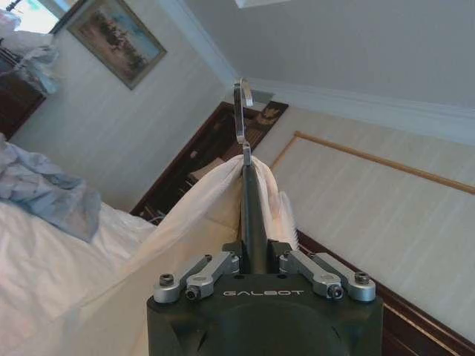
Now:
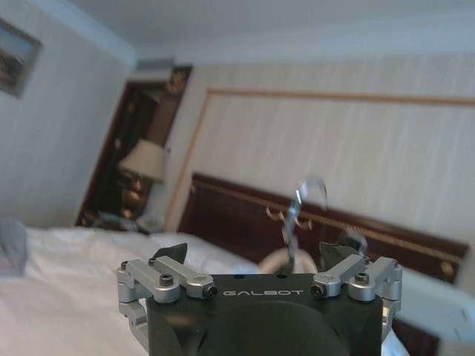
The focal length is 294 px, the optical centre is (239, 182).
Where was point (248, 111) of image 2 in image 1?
[330, 163]
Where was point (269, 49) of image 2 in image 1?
[370, 110]
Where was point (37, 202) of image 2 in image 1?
[108, 183]
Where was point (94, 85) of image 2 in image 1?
[193, 98]
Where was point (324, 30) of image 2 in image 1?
[437, 107]
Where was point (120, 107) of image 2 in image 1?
[208, 123]
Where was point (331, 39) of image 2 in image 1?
[442, 118]
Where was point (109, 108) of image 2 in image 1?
[198, 121]
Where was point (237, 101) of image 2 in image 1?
[322, 150]
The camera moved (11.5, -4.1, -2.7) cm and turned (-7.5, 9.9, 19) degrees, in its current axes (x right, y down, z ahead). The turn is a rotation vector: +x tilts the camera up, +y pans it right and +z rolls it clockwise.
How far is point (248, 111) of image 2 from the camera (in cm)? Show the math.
Same point in image 1: (330, 163)
Lens distortion: small
With the camera's turn undone = (330, 163) rotated by (7.5, -9.9, -19) degrees = (262, 106)
Disparity in x = 262 - 248 = 14 px
Pixels from centre = 262 - 239 = 23 px
Depth = (focal length · move right - pixels from centre · move ahead) / disparity = (294 · 11.5 - 23 · (-2.7)) / 14 = (3381 - (-62.1)) / 14 = 3443.1 / 14 = 245.9 cm
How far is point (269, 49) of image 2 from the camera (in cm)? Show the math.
Same point in image 1: (370, 110)
Lens distortion: small
With the camera's turn undone = (370, 110) rotated by (7.5, -9.9, -19) degrees = (283, 42)
Disparity in x = 283 - 269 = 14 px
Pixels from centre = 283 - 239 = 44 px
Depth = (focal length · move right - pixels from centre · move ahead) / disparity = (294 · 11.5 - 44 · (-2.7)) / 14 = (3381 - (-118.8)) / 14 = 3499.8 / 14 = 250.0 cm
